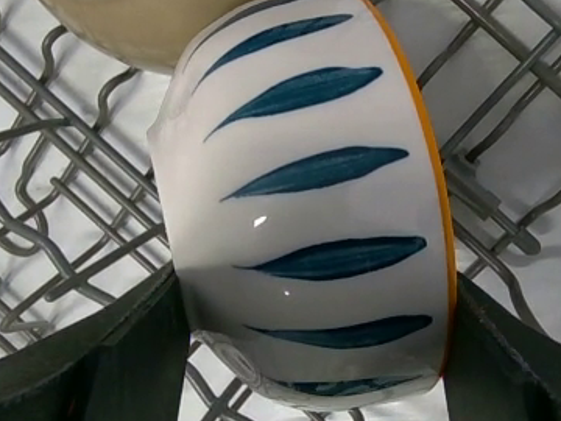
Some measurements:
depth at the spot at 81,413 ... 0.09 m
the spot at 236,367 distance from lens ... 0.14 m
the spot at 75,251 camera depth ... 0.28 m
